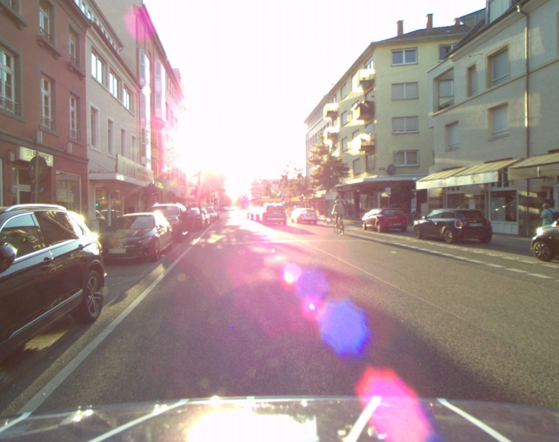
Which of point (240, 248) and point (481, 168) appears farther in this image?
point (481, 168)

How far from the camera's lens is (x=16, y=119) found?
1067cm

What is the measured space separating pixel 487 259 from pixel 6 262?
12.3 metres

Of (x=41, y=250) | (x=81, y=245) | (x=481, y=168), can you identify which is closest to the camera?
(x=41, y=250)

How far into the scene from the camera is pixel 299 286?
762cm

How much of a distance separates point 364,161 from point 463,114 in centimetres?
1635

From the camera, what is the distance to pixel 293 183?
5682 cm

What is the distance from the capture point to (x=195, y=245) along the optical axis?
1579 cm

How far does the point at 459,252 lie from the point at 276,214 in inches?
635

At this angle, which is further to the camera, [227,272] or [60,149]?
[60,149]

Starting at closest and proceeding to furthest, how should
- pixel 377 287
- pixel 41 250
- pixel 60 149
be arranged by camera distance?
1. pixel 41 250
2. pixel 377 287
3. pixel 60 149

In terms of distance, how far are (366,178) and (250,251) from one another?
73.6 feet

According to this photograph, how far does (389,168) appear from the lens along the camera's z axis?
34659 millimetres

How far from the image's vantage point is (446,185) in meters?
21.9

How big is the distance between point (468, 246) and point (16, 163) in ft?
53.6

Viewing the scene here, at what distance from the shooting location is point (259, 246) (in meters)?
14.9

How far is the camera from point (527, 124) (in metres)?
17.8

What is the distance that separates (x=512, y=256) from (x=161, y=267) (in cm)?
1093

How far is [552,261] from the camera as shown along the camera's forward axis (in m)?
10.8

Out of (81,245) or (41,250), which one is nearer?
(41,250)

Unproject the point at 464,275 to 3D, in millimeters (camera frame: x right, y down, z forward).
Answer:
(4170, 1237, 8915)

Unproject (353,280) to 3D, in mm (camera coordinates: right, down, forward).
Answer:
(1524, 1252, 8092)

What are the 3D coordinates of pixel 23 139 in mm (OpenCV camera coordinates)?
(-8117, -2587, 11111)
